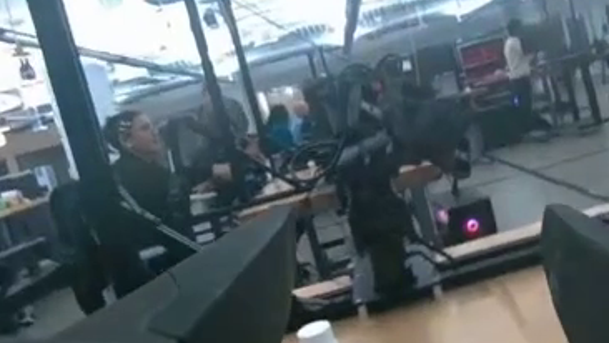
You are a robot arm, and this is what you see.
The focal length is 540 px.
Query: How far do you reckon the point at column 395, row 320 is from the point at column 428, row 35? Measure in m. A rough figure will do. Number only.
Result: 4.9
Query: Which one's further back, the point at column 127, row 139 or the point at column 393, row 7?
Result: point at column 393, row 7
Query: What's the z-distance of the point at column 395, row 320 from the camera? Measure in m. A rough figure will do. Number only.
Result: 0.7
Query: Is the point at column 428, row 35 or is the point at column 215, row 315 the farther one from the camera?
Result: point at column 428, row 35
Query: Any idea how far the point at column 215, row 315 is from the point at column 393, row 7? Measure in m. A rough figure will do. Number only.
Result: 5.4
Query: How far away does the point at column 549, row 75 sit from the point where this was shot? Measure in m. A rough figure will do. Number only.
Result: 5.1
